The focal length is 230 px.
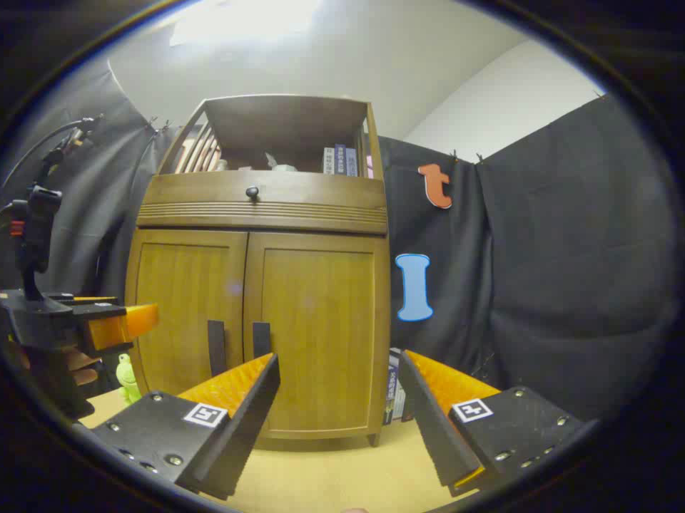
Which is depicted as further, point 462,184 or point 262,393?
point 462,184

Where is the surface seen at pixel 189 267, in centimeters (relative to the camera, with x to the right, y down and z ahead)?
(-30.4, 2.3, 38.1)

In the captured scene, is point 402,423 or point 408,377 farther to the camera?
point 402,423

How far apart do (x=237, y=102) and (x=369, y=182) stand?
24.29 inches

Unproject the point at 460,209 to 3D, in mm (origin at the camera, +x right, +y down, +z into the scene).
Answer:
(580, -266, 995)

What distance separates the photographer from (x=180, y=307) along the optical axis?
1.173 ft

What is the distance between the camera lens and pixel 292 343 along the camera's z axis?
0.390m

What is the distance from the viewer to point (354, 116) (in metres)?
0.710

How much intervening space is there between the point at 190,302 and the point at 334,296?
0.937 feet

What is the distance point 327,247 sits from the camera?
44.2cm

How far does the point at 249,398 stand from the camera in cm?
8.5

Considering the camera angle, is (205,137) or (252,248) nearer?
(252,248)

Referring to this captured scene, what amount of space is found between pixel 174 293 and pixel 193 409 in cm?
40.6

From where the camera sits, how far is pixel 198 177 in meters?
0.430

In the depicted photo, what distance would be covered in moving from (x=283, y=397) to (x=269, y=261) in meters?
0.310

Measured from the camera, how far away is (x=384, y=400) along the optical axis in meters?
0.384

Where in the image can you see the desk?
(335,478)

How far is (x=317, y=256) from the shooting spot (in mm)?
438

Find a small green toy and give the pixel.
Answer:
(128, 377)
